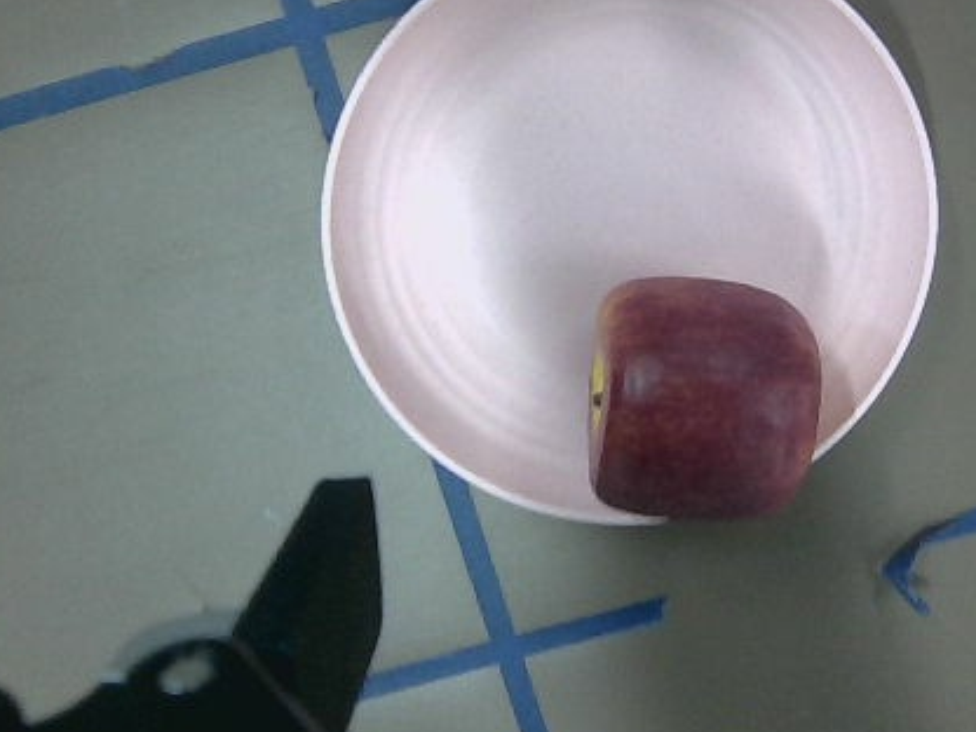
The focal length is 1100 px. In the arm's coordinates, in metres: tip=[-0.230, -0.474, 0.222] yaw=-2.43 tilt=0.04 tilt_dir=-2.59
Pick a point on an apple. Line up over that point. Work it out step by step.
Apple: at (705, 404)
Where the gripper would land: (648, 214)
Offset right in the image: about 0.012 m
Offset up in the image: about -0.041 m
Image right, in the arm's axes = (cos(yaw), sin(yaw)) = (cos(-2.43), sin(-2.43)) = (-0.757, -0.653)
Image up, in the arm's axes = (-sin(yaw), cos(yaw)) = (0.653, -0.757)
Move = offset right * image right + offset up * image up = 0.012 * (-0.757, -0.653) + (-0.041) * (0.653, -0.757) = (-0.036, 0.023) m
New position = tip + move = (-0.230, -0.474) + (-0.036, 0.023) = (-0.266, -0.451) m
Length of the move = sqrt((-0.036)^2 + 0.023^2) = 0.043 m
Already lined up (within 0.02 m)? 0.043 >= 0.02, so no
